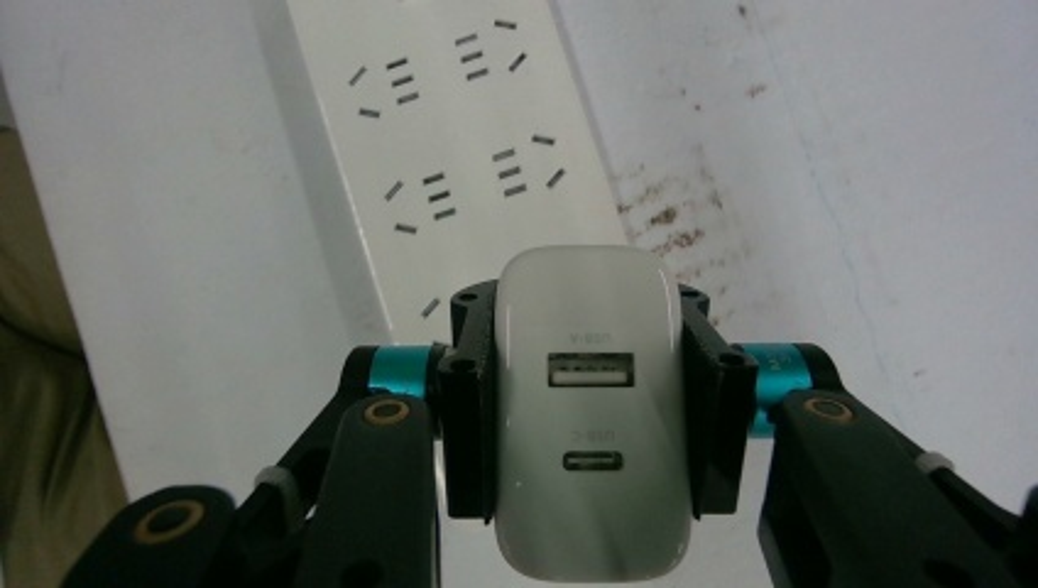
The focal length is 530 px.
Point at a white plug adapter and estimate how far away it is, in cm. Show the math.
Pixel: (593, 513)
Opposite edges: (498, 412), (681, 412)
Size in pixels = 681 − 498 = 183 px
Physical size ≈ 2.9 cm
Depth = focal length × physical size ÷ size in pixels = 530 × 2.9 ÷ 183 = 8.4 cm
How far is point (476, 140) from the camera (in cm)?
18.0
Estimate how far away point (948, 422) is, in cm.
19.9
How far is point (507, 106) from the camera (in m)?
0.180
